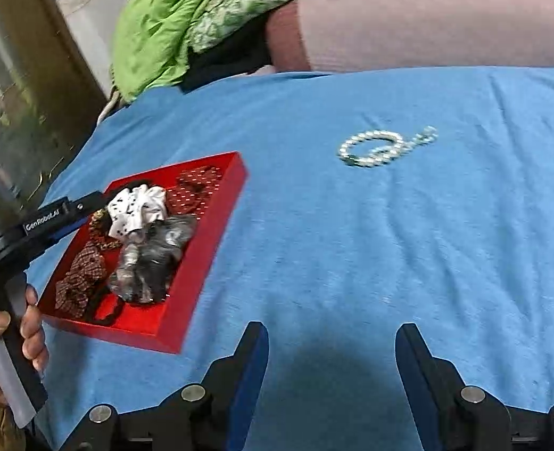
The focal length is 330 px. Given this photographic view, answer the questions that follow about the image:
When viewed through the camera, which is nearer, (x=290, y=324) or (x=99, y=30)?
(x=290, y=324)

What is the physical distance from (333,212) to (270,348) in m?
0.141

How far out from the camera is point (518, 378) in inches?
5.52

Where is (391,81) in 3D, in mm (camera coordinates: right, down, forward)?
(176, -234, 466)

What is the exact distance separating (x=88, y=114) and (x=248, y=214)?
116.0 centimetres

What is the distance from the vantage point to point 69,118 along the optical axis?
1054mm

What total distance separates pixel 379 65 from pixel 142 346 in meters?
0.587

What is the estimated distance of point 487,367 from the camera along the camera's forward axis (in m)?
0.155

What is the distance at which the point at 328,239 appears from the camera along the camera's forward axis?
28.1 cm

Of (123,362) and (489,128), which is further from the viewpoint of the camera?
(489,128)

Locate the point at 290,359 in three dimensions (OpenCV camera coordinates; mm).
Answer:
(8, 92, 213)

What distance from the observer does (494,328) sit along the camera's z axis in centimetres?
17.0

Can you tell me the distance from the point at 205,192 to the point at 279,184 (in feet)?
0.271

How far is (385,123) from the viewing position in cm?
38.0

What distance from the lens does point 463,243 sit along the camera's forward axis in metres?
0.226

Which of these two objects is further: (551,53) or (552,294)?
(551,53)

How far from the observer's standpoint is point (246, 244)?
12.35 inches

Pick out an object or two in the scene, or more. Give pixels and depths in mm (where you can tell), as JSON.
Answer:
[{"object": "pearl bracelet", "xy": [379, 146]}, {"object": "tray", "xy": [198, 272], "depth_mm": 290}]
